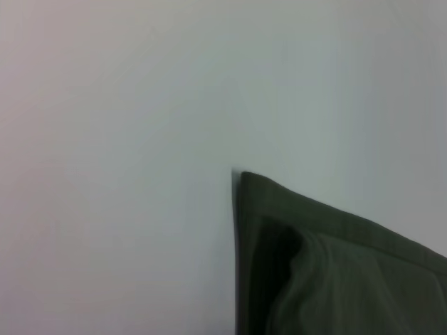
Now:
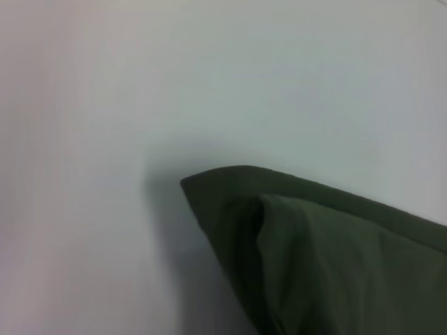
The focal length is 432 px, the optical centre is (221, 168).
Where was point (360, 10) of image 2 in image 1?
out of view
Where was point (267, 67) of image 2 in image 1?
out of view
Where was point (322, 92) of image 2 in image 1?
out of view
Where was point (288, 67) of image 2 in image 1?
out of view
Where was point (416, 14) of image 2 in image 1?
out of view
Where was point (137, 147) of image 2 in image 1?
out of view
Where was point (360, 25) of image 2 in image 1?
out of view
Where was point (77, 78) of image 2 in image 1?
out of view
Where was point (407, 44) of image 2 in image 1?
out of view
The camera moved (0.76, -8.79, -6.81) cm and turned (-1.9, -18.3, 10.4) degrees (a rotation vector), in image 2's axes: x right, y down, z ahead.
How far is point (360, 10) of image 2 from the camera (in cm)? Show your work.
In image 1: out of view, so can't triangulate
Depth by eye ≈ 36.4 cm
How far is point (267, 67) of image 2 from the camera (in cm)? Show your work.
In image 1: out of view, so can't triangulate
Depth by eye ≈ 29.9 cm
